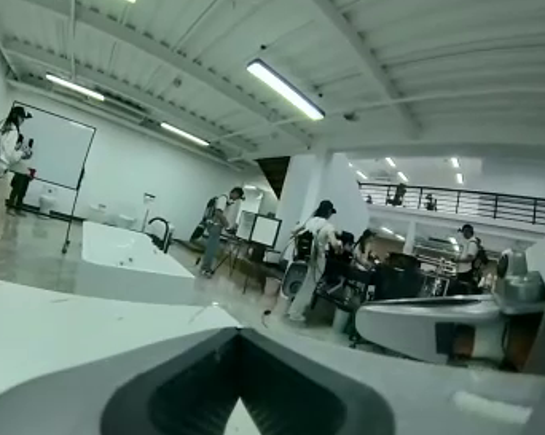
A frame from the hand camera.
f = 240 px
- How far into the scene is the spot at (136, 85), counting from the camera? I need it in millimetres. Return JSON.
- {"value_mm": 3559}
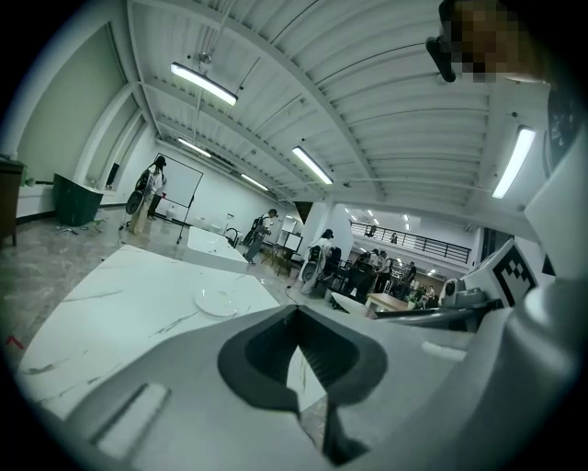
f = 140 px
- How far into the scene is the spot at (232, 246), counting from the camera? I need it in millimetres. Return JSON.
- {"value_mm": 2168}
